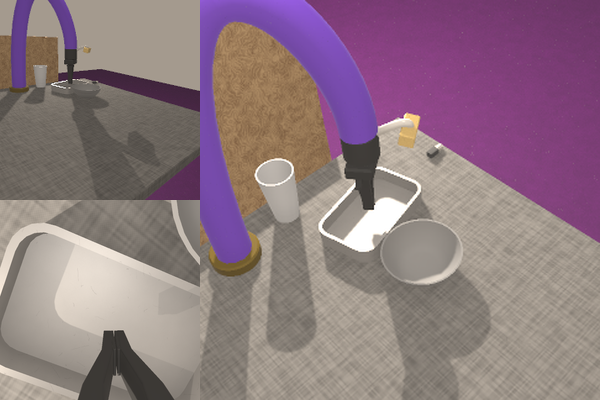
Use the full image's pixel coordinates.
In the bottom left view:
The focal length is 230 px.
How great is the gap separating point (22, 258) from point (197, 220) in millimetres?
141

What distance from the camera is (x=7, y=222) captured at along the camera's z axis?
0.18 metres

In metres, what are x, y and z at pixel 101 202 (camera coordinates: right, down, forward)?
(0.001, -0.077, 0.176)

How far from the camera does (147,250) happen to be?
18.7 centimetres

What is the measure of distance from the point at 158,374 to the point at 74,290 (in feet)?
0.36

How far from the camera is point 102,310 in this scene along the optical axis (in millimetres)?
196

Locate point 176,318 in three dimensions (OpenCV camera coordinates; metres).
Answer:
(0.067, 0.016, 0.200)

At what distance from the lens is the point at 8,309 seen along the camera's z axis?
0.634 ft

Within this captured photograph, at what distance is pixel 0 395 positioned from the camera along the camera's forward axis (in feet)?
0.72

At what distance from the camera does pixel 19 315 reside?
7.68 inches

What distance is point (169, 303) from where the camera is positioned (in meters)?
0.20

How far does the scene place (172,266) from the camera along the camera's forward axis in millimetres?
191

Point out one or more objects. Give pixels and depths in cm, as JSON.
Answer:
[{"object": "tray", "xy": [94, 295], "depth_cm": 19.2}]
